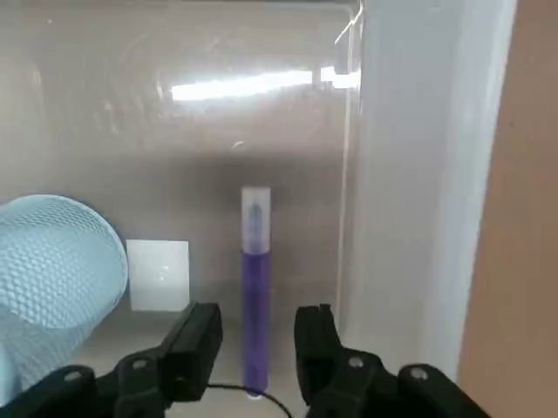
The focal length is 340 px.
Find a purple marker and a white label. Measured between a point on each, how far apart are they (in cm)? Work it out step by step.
Purple marker: pixel (255, 297), depth ≈ 20.2 cm
White label: pixel (158, 275), depth ≈ 19.9 cm
Offset in the image plane ≈ 5.9 cm
Depth offset = 20.2 - 19.9 = 0.3 cm
Straight-line distance = √(offset in the image plane² + depth offset²) = √(5.9² + 0.3²) = 5.9 cm
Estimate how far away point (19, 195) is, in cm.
18.4
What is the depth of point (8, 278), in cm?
11.7
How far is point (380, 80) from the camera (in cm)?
18.1
